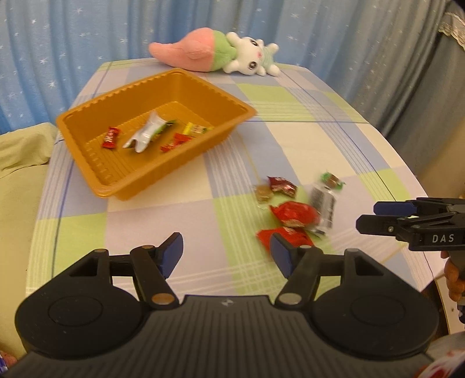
- the red snack packet at <294, 214> distance from viewpoint: 9.9 in
- the red snack packet at <294, 214> physical width: 1.3 in
- the plush toy at <205, 50> observed depth: 18.8 in
